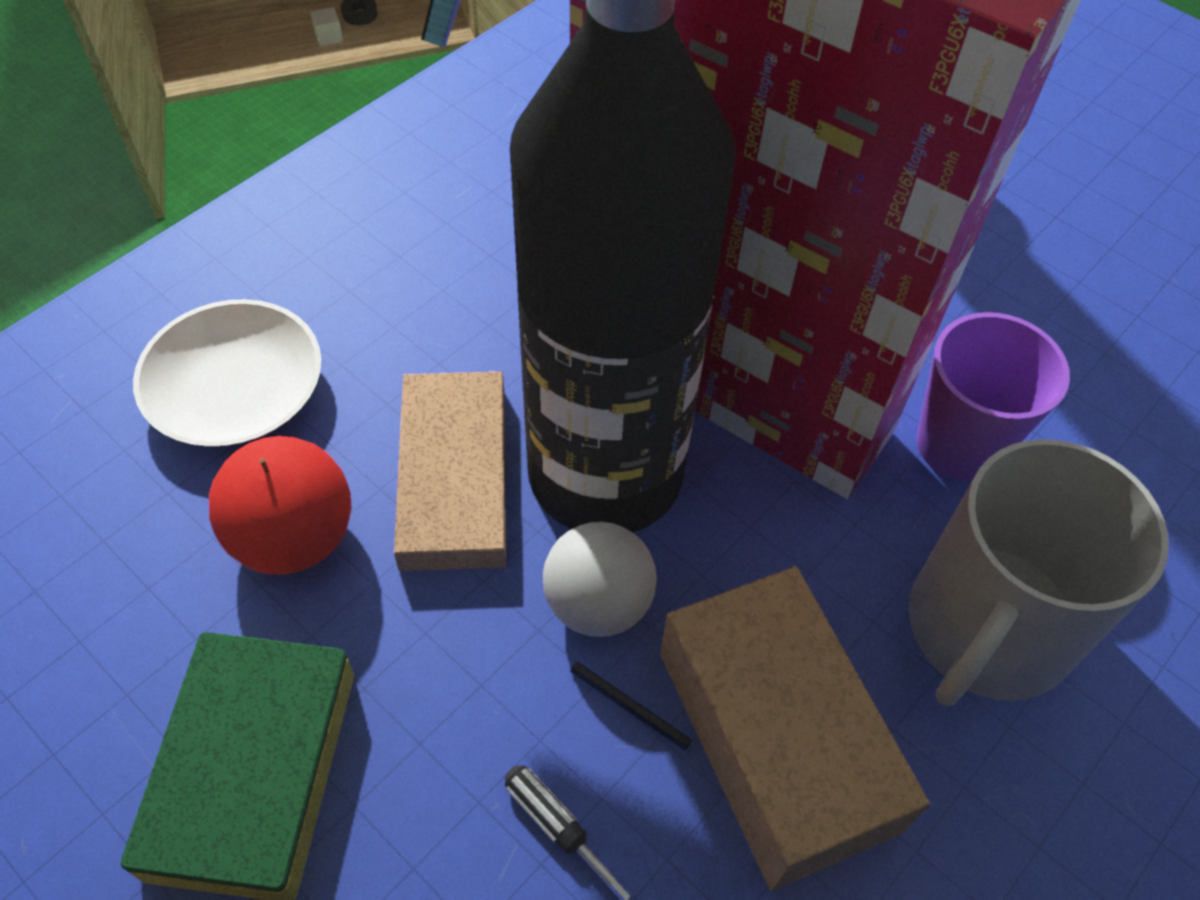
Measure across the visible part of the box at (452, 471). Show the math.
Actual size ~ 5.7 cm
Edges: (398, 471), (504, 471)
Size in pixels = 504 - 398 = 106 px
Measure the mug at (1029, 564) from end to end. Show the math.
Actual size ~ 13.3 cm
Edges: (932, 664), (1124, 468)
Size in pixels = sqrt((1124 - 932)**2 + (664 - 468)**2) = 274 px
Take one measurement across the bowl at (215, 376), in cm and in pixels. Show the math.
Actual size ~ 10.4 cm
Edges: (136, 401), (317, 344)
Size in pixels = sqrt((317 - 136)**2 + (401 - 344)**2) = 190 px
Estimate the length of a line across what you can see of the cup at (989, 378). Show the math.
Actual size ~ 9.0 cm
Edges: (919, 449), (1039, 329)
Size in pixels = sqrt((1039 - 919)**2 + (449 - 329)**2) = 170 px
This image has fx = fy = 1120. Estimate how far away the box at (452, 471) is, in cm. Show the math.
Depth = focal length * actual size / size in pixels = 1120 * 5.7 / 106 = 60.2 cm
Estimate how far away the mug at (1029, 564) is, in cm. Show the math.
Depth = focal length * actual size / size in pixels = 1120 * 13.3 / 274 = 54.4 cm
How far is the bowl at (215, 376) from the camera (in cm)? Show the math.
Depth = focal length * actual size / size in pixels = 1120 * 10.4 / 190 = 61.3 cm
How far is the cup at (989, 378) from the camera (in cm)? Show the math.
Depth = focal length * actual size / size in pixels = 1120 * 9.0 / 170 = 59.3 cm
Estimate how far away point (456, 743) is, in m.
0.54
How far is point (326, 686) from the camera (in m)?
0.52
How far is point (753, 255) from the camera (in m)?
0.53
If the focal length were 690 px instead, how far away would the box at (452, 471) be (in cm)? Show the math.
Depth = focal length * actual size / size in pixels = 690 * 5.7 / 106 = 37.1 cm
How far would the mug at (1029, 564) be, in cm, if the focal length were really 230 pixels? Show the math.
Depth = focal length * actual size / size in pixels = 230 * 13.3 / 274 = 11.2 cm
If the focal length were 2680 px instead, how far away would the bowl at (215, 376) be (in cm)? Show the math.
Depth = focal length * actual size / size in pixels = 2680 * 10.4 / 190 = 146.7 cm
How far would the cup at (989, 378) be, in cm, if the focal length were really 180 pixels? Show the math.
Depth = focal length * actual size / size in pixels = 180 * 9.0 / 170 = 9.5 cm
